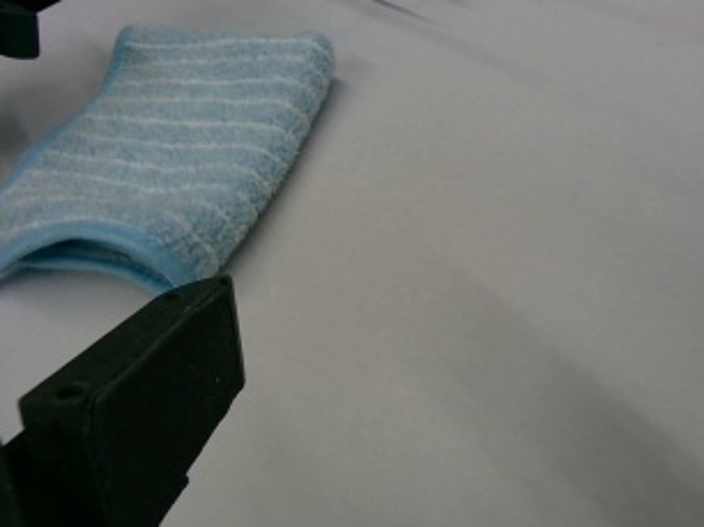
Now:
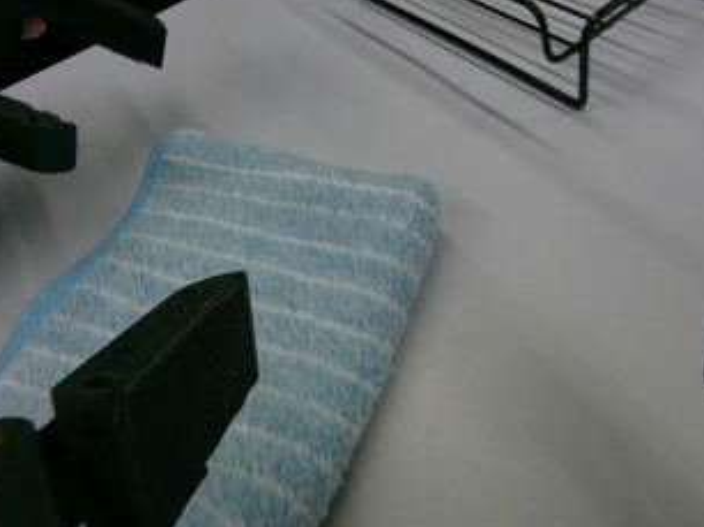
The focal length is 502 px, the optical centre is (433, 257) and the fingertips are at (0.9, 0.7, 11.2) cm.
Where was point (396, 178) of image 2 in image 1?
[299, 33]
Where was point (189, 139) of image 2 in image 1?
[146, 29]
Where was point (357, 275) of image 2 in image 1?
[270, 92]
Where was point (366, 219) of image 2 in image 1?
[277, 59]
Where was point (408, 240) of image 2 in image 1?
[306, 69]
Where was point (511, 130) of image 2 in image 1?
[397, 11]
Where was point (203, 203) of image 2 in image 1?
[158, 72]
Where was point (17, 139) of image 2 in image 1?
out of view
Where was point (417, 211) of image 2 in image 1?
[313, 51]
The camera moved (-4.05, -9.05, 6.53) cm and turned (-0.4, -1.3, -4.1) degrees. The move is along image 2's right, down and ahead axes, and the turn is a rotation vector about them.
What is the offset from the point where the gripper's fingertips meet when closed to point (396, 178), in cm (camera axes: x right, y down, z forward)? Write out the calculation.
Same point in image 1: (299, 33)
Lens distortion: small
With the camera's turn undone = (299, 33) rotated by (0.4, 1.3, 4.1) degrees = (327, 21)
Parallax in y = 21 - 178 = -157 px
Pixels from centre = 21 - 257 = -236 px
Depth = (focal length · move down - pixels from centre · move ahead) / parallax = (502 · (-9.05) - (-236) · 6.53) / (-157) = (-4543.1 - (-1541.08)) / (-157) = -3002.02 / (-157) = 19.1 cm
Right of the camera = (x - centre x) · depth / focal length = (396 - 433) · 19.1 / 502 = -1.4 cm
Down from the camera = (y - centre y) · depth / focal length = (178 - 257) · 19.1 / 502 = -3.0 cm
From the fingertips = (right, down, depth) - fingertips = (-1.4, -3.0, 19.1) - (0.9, 0.7, 11.2) = (-2.3, -3.7, 7.9) cm
Is that point where the fingertips would close? no
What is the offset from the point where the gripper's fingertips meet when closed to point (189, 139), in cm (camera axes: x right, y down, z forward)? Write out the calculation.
Same point in image 1: (146, 29)
Lens distortion: small
With the camera's turn undone = (146, 29) rotated by (0.4, 1.3, 4.1) degrees = (177, 8)
Parallax in y = 8 - 139 = -131 px
Pixels from centre = 8 - 257 = -249 px
Depth = (focal length · move down - pixels from centre · move ahead) / parallax = (502 · (-9.05) - (-249) · 6.53) / (-131) = (-4543.1 - (-1625.97)) / (-131) = -2917.13 / (-131) = 22.3 cm
Right of the camera = (x - centre x) · depth / focal length = (189 - 433) · 22.3 / 502 = -10.8 cm
Down from the camera = (y - centre y) · depth / focal length = (139 - 257) · 22.3 / 502 = -5.2 cm
From the fingertips = (right, down, depth) - fingertips = (-10.8, -5.2, 22.3) - (0.9, 0.7, 11.2) = (-11.7, -5.9, 11.1) cm
Is that point where the fingertips would close? no
